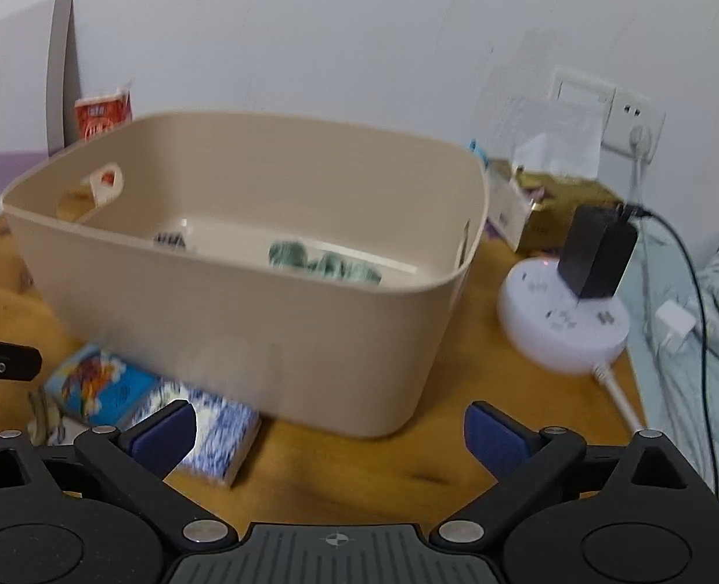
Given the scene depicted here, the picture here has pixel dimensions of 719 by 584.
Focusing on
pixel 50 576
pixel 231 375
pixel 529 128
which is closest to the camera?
pixel 50 576

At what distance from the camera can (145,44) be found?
1.794 feet

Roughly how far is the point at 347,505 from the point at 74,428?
0.160 m

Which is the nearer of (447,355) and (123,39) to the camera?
(447,355)

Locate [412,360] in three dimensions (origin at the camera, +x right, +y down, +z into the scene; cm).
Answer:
(2.3, 2.9, 18.4)

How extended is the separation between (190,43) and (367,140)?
0.429 metres

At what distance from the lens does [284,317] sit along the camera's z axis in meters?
0.169

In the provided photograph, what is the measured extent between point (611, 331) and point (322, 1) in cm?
51.1

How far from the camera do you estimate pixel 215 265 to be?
158 mm

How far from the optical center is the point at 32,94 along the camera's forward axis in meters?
0.536

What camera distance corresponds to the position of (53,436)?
192mm

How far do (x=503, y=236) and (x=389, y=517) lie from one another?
316 mm

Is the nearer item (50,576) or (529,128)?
(50,576)

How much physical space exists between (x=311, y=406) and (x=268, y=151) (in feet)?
0.731

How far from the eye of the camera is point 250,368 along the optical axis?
200 mm

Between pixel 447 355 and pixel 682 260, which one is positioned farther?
pixel 682 260

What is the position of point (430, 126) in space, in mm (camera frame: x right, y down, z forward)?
(98, -224, 553)

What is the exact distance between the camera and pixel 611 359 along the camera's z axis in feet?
0.905

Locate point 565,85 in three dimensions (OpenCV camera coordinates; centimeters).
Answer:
(27.0, -26.9, 47.3)

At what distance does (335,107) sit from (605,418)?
0.506m

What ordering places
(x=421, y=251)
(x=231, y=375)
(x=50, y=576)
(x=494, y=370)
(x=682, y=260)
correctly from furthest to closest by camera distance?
(x=682, y=260) > (x=421, y=251) > (x=494, y=370) > (x=231, y=375) > (x=50, y=576)

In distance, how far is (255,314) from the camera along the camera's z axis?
0.172m

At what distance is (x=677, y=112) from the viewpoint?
442 mm
